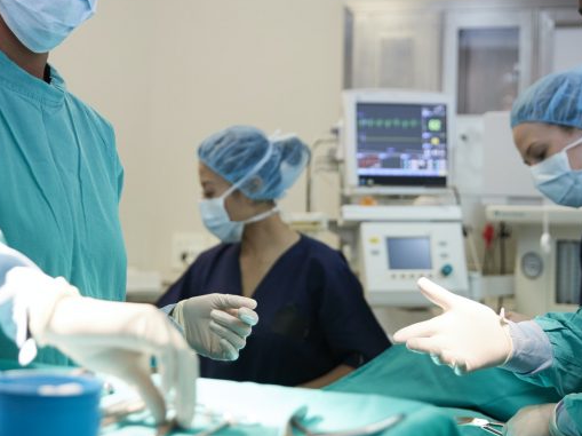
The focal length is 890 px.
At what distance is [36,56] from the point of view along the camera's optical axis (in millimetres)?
1481

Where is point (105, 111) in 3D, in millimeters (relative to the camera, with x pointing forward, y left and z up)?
(4390, 925, 531)

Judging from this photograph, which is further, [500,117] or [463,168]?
[463,168]

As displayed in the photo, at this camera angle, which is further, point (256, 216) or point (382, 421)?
point (256, 216)

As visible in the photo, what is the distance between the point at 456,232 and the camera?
354 cm

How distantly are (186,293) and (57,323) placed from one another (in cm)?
211

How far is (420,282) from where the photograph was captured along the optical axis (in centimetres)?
151

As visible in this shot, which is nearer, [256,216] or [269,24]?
[256,216]

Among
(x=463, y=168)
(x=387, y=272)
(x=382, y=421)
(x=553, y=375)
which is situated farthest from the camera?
(x=463, y=168)

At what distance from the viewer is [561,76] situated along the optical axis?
2.67m

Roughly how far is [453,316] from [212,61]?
3508mm

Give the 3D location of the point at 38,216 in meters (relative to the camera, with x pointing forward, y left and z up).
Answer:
(1.30, 0.37, 0.00)

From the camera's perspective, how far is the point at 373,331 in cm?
271

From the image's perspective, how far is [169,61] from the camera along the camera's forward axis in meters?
4.83

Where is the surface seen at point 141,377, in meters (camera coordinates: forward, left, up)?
(0.88, 0.15, -0.16)

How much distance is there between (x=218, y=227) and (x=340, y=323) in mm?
620

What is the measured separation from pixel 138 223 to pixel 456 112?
1.76 m

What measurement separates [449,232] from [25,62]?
2365 millimetres

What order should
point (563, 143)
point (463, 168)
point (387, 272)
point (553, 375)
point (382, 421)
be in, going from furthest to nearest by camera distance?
point (463, 168) → point (387, 272) → point (563, 143) → point (553, 375) → point (382, 421)

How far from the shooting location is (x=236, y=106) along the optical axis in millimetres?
4755

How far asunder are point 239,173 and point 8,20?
164 centimetres

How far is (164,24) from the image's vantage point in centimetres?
485

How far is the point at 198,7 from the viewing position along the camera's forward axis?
4.81m
